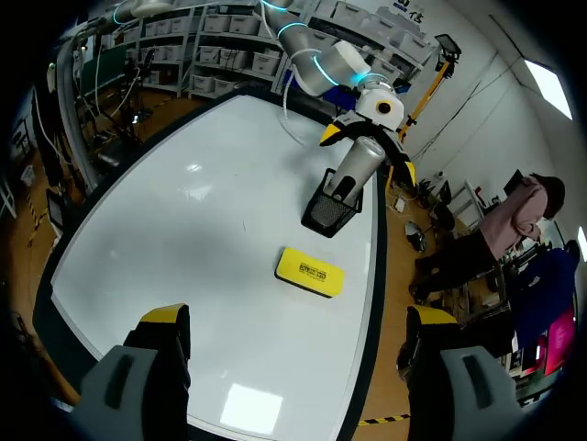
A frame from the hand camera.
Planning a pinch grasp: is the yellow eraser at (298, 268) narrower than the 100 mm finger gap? yes
